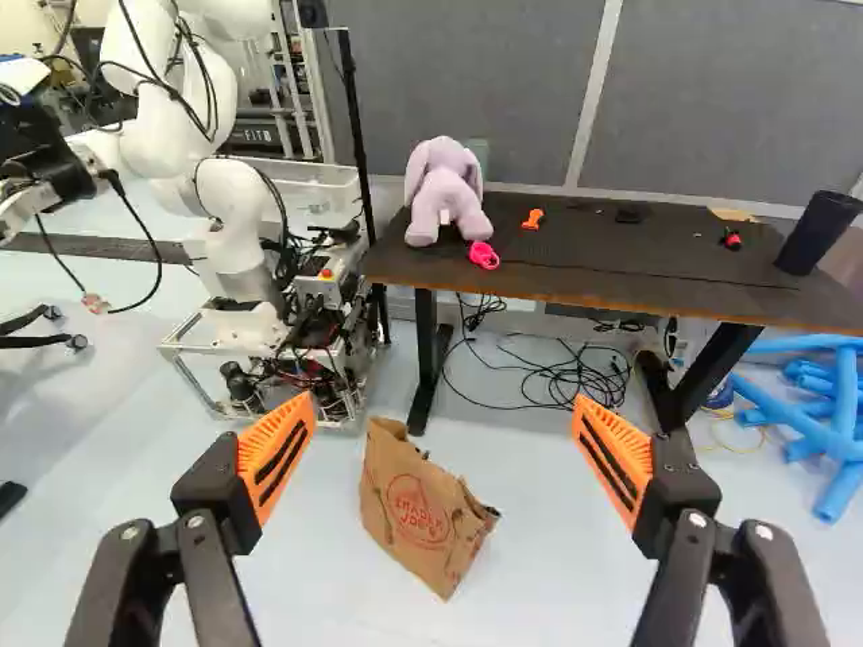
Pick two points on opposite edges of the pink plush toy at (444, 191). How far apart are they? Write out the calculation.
Actual size ≈ 21.8 cm
Edge pixels: (438, 136), (448, 225)
Size in pixels = sqrt((448 - 438)^2 + (225 - 136)^2) = 90 px
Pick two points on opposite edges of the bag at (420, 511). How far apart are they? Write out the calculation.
Actual size ≈ 34.5 cm
Edge pixels: (362, 458), (472, 559)
Size in pixels = sqrt((472 - 362)^2 + (559 - 458)^2) = 149 px
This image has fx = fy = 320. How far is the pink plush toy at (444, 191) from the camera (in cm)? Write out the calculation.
Depth = focal length * actual size / size in pixels = 320 * 21.8 / 90 = 77.5 cm
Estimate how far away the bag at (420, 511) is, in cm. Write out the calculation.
Depth = focal length * actual size / size in pixels = 320 * 34.5 / 149 = 74.1 cm
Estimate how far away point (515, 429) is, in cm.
114.5
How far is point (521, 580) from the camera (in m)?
0.814
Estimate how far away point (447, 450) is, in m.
1.081
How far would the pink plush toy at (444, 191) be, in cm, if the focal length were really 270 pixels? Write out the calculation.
Depth = focal length * actual size / size in pixels = 270 * 21.8 / 90 = 65.4 cm
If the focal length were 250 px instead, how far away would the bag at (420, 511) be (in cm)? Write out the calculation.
Depth = focal length * actual size / size in pixels = 250 * 34.5 / 149 = 57.9 cm
